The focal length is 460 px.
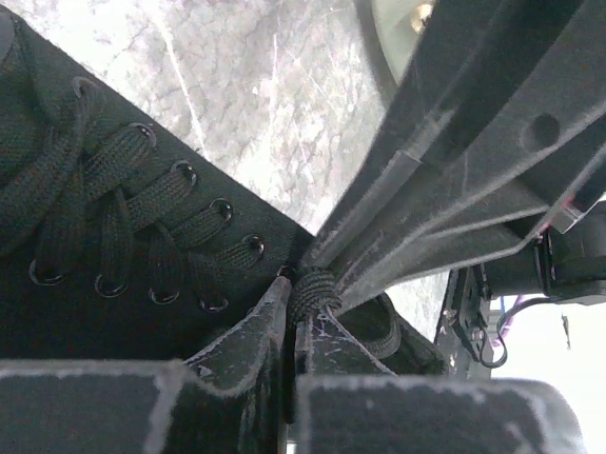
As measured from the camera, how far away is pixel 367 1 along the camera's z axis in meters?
0.376

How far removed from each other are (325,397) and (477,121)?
0.372ft

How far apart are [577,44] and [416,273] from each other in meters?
0.079

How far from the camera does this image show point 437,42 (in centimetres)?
12.2

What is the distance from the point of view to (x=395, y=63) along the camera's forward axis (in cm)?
34.2

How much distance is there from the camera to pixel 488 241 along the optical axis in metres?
0.160

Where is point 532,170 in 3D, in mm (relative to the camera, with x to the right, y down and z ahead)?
(73, -18, 141)

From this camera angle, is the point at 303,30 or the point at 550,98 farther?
the point at 303,30

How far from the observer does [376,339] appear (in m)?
0.148

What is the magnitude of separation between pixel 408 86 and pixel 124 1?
12.9 centimetres

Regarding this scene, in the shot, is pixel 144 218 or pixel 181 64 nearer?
pixel 144 218

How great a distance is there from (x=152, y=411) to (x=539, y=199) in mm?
143

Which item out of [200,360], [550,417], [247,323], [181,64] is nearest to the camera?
[550,417]

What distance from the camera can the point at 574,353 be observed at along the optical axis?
94.3 centimetres

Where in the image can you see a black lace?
[313, 292]

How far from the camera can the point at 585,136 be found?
0.123 metres

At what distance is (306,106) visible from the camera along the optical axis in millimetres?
281

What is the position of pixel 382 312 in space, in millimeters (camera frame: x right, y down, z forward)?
(27, 29, 153)
